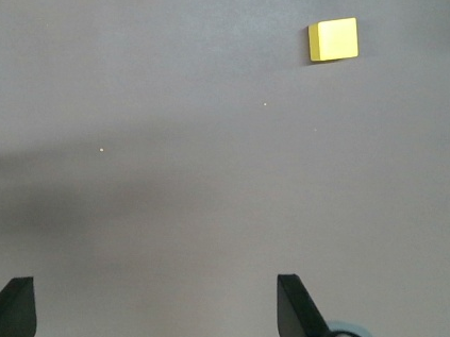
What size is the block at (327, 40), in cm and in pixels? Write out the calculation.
True size ≈ 6.2 cm
Edges: (308, 42), (357, 37)
Apparent size = √((357 − 308)² + (42 − 37)²) = 49 px
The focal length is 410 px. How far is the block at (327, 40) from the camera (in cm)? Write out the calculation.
Depth = focal length × true size ÷ apparent size = 410 × 6.2 ÷ 49 = 51.9 cm
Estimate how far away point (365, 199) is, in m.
0.61
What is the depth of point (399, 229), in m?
0.62
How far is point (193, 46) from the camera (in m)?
0.58
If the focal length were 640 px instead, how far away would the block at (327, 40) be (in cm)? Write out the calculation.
Depth = focal length × true size ÷ apparent size = 640 × 6.2 ÷ 49 = 81.0 cm
